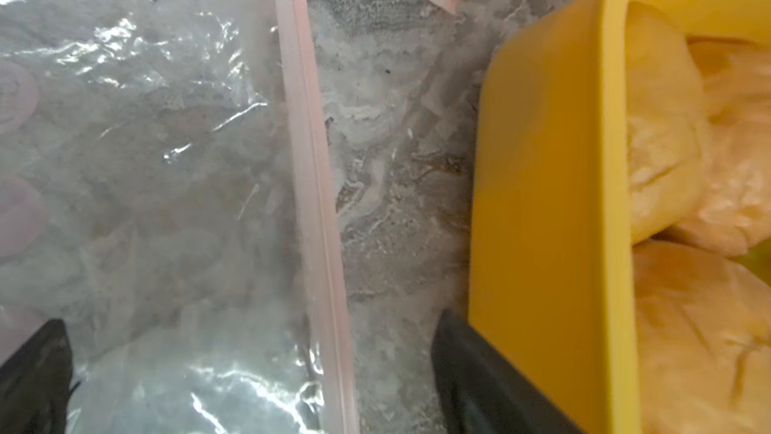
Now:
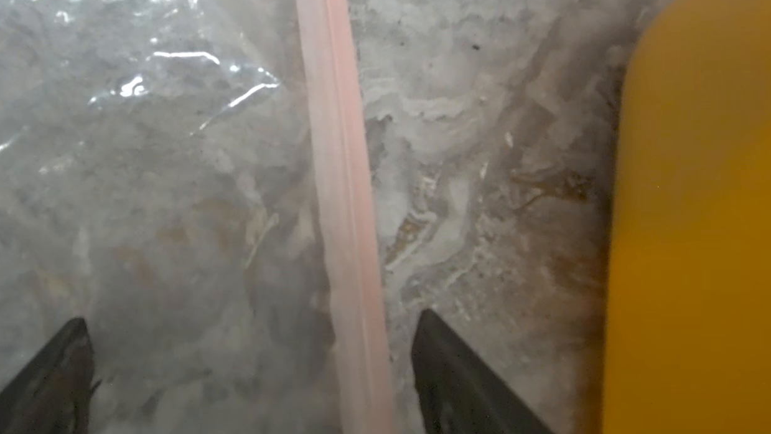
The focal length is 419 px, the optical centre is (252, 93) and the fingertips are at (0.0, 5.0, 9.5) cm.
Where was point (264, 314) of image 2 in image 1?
[250, 251]
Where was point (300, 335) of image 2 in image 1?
[276, 264]
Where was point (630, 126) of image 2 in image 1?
[481, 122]
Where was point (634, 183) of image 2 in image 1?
[482, 157]
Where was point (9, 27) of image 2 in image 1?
[78, 60]
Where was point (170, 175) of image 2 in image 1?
[186, 159]
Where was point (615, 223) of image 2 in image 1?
[475, 188]
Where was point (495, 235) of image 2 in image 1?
[402, 196]
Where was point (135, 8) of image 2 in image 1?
[169, 50]
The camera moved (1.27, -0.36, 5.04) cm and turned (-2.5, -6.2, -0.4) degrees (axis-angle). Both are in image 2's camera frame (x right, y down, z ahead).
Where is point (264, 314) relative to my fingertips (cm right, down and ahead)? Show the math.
Same point in image 1: (250, 251)
Lens distortion: small
Corrected for the turn = (250, 251) rotated by (2.5, 6.2, 0.4) degrees = (294, 231)
Shift in y = 231 - 314 = -83 px
Pixels from centre = 231 - 93 = 138 px
Depth = (focal length · move down - pixels from centre · move ahead) / shift = (419 · (-0.36) - 138 · 5.04) / (-83) = (-150.84 - 695.52) / (-83) = -846.36 / (-83) = 10.2 cm
Right of the camera ≈ 0.3 cm
Down from the camera ≈ 5.0 cm
Offset = (right, down, depth) - fingertips = (0.3, 5.0, 10.2) - (0.0, 5.0, 9.5) = (0.3, 0.0, 0.7) cm
Between the fingers? maybe
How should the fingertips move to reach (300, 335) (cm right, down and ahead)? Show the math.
Same point in image 1: (276, 264)
Lens distortion: small
Corrected for the turn = (276, 264) rotated by (2.5, 6.2, 0.4) degrees = (320, 245)
Shift in y = 245 - 335 = -90 px
Pixels from centre = 245 - 93 = 152 px
Depth = (focal length · move down - pixels from centre · move ahead) / shift = (419 · (-0.36) - 152 · 5.04) / (-90) = (-150.84 - 766.08) / (-90) = -916.92 / (-90) = 10.2 cm
Right of the camera ≈ 1.2 cm
Down from the camera ≈ 5.5 cm
Offset = (right, down, depth) - fingertips = (1.2, 5.5, 10.2) - (0.0, 5.0, 9.5) = (1.2, 0.5, 0.7) cm
Between the fingers? yes
